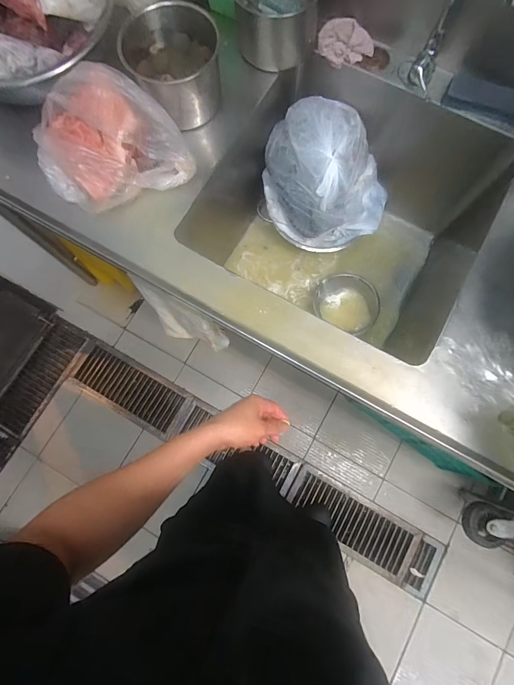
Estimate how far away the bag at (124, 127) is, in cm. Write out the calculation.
Edge pixels: (81, 62), (166, 190)
Actual span ≈ 27.0 cm
Apparent span = √((166 - 81)² + (190 - 62)²) = 154 px
Focal length ≈ 340 px
Depth = focal length × actual span / apparent span = 340 × 27.0 / 154 = 59.6 cm
